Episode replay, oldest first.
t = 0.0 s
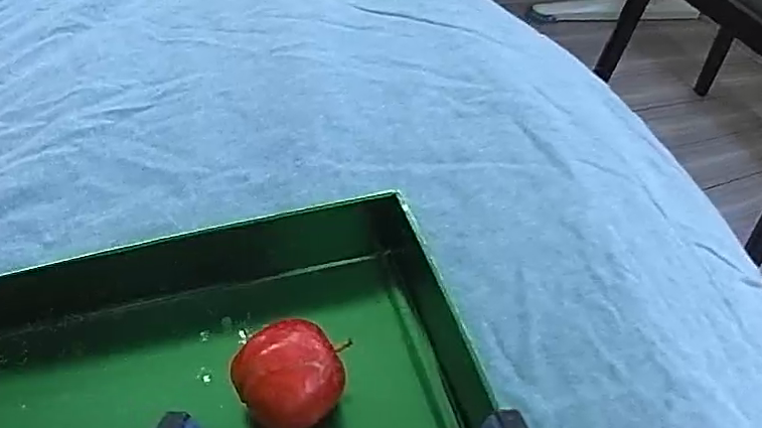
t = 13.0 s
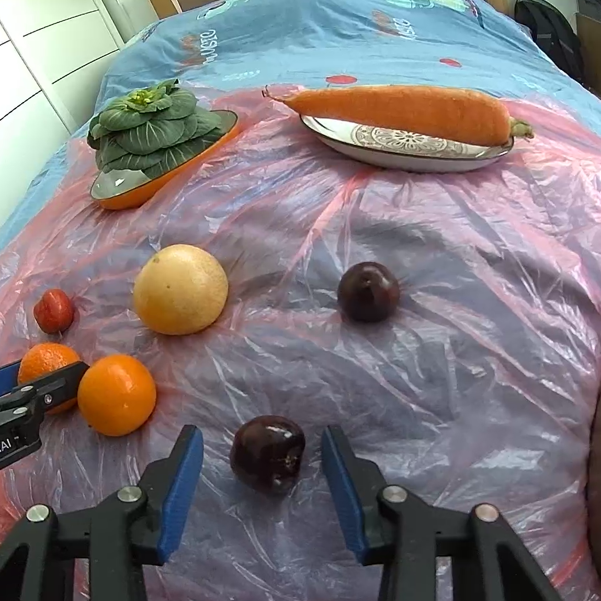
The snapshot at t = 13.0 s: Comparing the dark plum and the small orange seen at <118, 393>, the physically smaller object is the dark plum.
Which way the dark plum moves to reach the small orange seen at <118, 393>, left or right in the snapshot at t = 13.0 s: left.
